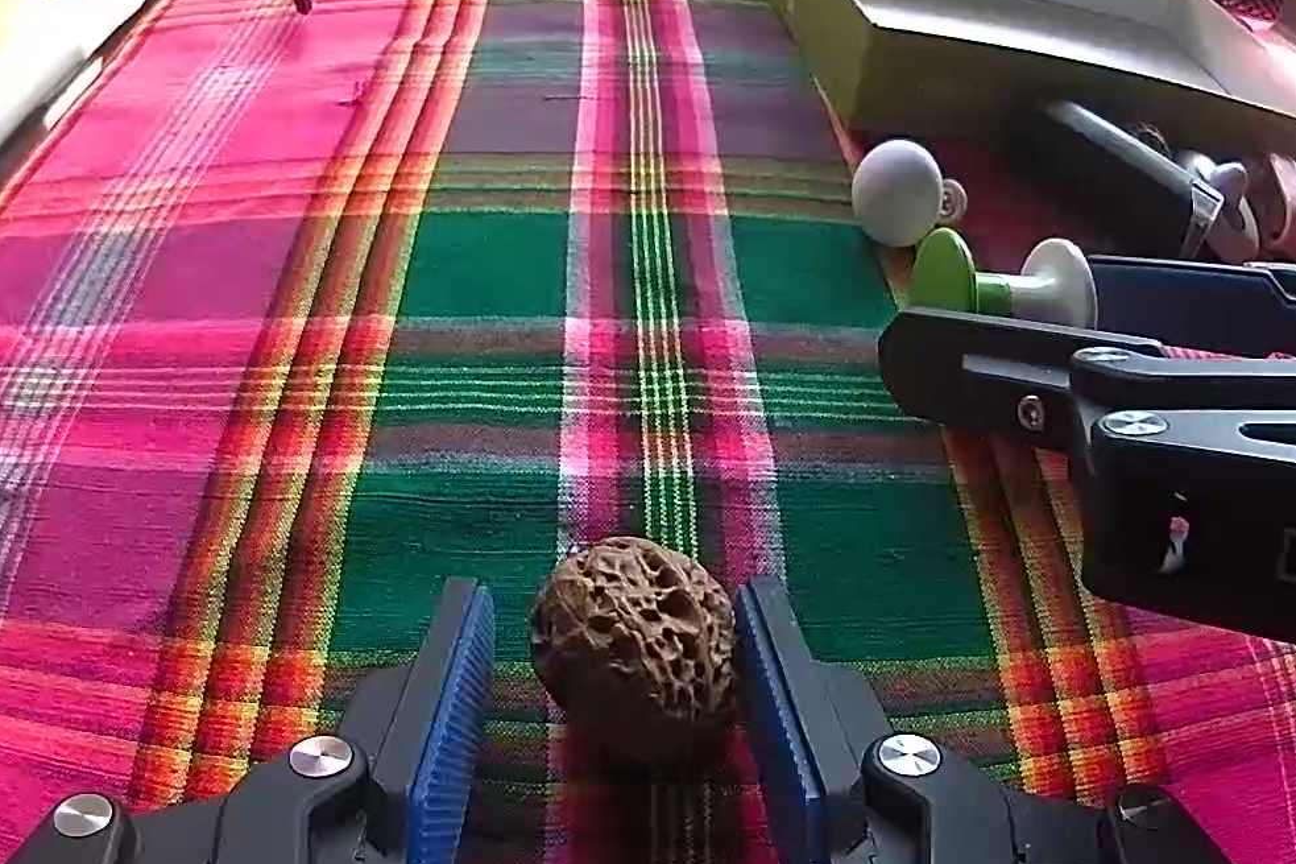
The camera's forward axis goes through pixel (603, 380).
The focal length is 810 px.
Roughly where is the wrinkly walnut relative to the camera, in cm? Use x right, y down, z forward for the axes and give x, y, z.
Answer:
0.3, 3.2, 10.0
